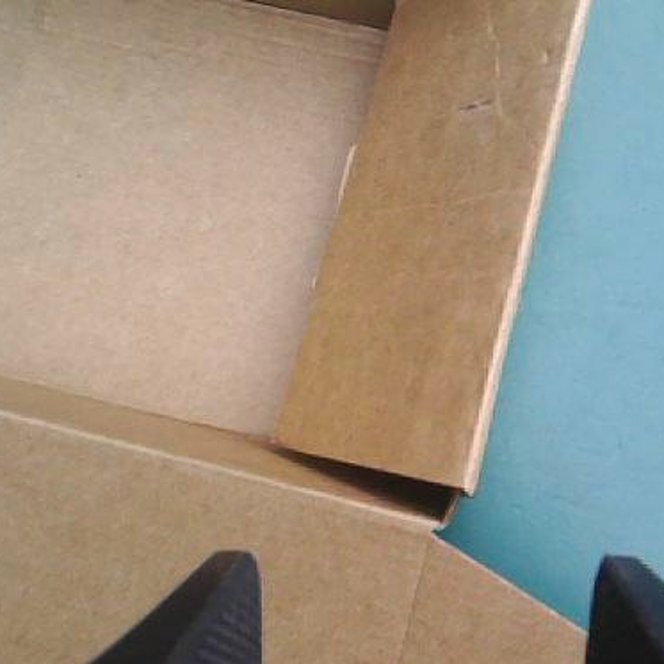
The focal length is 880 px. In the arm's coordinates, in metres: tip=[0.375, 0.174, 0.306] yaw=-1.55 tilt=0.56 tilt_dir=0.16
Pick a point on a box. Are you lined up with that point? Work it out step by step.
Box: pixel (189, 253)
Going straight down, the gripper lands at: (452, 587)
Offset right in the picture ≈ -0.108 m
Offset up in the picture ≈ 0.122 m
Picture right, in the arm's axes = (cos(yaw), sin(yaw)) = (cos(-1.55), sin(-1.55)) = (0.021, -1.000)
Picture up, in the arm's axes = (-sin(yaw), cos(yaw)) = (1.000, 0.021)
Move = offset right · picture right + offset up · picture up = -0.108 · (0.021, -1.000) + 0.122 · (1.000, 0.021) = (0.120, 0.111) m
Goal = tip + move = (0.375, 0.174) + (0.120, 0.111) = (0.495, 0.285) m
Length of the move = √(0.120² + 0.111²) = 0.163 m
Lined up (within 0.02 m)? 0.163 ≥ 0.02, so no
